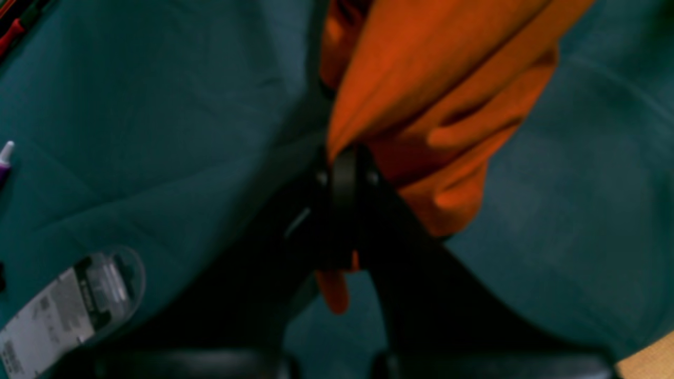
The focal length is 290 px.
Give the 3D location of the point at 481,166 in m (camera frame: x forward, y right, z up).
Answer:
(0.151, 0.073, 0.014)

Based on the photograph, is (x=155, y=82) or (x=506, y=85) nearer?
(x=506, y=85)

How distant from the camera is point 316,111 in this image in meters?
0.175

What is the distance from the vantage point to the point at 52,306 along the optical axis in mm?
171

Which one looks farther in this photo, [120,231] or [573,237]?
[120,231]

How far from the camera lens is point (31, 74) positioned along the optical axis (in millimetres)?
218

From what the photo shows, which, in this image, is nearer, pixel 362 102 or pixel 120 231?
pixel 362 102

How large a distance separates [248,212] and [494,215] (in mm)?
140

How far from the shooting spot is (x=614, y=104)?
0.148m

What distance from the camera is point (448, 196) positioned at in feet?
0.481

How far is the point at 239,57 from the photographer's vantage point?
0.620 ft

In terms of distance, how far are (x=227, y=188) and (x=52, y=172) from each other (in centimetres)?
13.9

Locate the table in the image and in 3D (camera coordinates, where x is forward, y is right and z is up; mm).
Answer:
(132, 106), at (198, -147, 60)

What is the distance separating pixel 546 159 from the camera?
0.495 feet

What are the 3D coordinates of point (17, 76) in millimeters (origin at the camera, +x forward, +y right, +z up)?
(221, -259, 93)

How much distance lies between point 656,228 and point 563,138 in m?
0.061

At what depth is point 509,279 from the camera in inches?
5.79

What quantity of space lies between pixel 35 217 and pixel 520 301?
0.317 metres

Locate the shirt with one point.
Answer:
(421, 79)
